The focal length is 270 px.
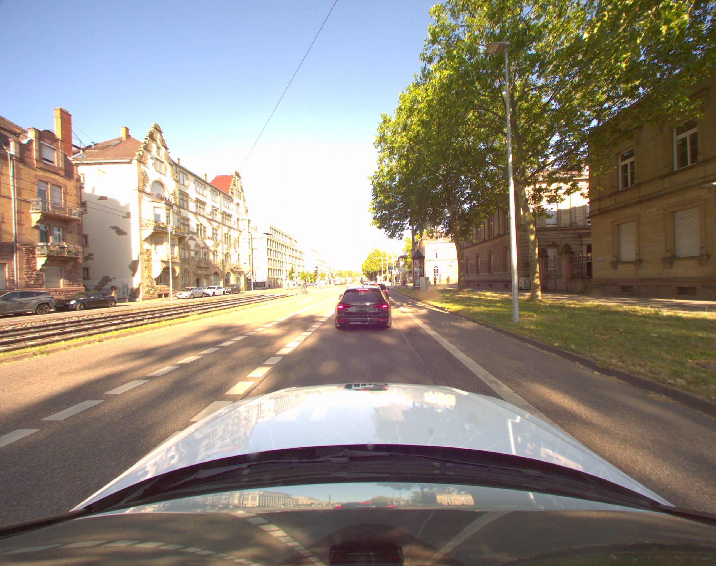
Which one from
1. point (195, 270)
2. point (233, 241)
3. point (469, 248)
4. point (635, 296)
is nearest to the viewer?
point (635, 296)

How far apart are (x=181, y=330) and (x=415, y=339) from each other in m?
7.58

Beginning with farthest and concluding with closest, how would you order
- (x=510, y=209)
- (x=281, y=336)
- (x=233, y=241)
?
(x=233, y=241)
(x=510, y=209)
(x=281, y=336)

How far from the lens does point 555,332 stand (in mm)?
6526

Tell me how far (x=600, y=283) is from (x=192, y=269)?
46.9 meters

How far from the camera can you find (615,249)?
587 inches

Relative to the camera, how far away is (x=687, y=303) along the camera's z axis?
996 centimetres

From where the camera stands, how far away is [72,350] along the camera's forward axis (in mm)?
6246

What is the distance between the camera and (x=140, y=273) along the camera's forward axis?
30797mm

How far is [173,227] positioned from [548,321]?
41.1m

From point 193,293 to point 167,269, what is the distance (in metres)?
5.52

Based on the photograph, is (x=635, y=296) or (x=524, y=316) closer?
(x=524, y=316)

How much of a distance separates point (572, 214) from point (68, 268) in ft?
146

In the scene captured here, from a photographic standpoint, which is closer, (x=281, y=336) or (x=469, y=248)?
(x=281, y=336)

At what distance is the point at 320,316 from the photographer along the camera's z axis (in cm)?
1205

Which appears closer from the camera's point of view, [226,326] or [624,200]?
[226,326]

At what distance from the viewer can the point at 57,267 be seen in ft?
75.0

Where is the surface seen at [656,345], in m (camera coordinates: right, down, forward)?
(5.43, 1.17, 4.96)

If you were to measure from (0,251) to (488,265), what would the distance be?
42139 mm

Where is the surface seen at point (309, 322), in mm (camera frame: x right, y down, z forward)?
(-2060, 1579, 10303)

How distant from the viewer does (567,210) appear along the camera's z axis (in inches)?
935

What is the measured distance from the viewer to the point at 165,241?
33.4 m

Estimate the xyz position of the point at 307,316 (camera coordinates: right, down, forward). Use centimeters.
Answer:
(-252, 156, 1220)
